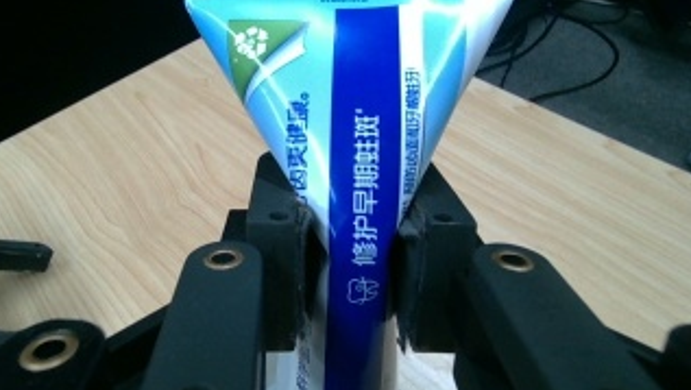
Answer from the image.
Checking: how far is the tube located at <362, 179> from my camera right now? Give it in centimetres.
7.9 centimetres.
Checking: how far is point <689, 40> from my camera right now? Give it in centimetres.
152.5 centimetres.
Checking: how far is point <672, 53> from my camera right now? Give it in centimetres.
148.6 centimetres.
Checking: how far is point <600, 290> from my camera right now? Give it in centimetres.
30.6 centimetres.
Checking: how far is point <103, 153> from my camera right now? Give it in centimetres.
40.1 centimetres.
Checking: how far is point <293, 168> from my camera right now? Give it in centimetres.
8.0 centimetres.
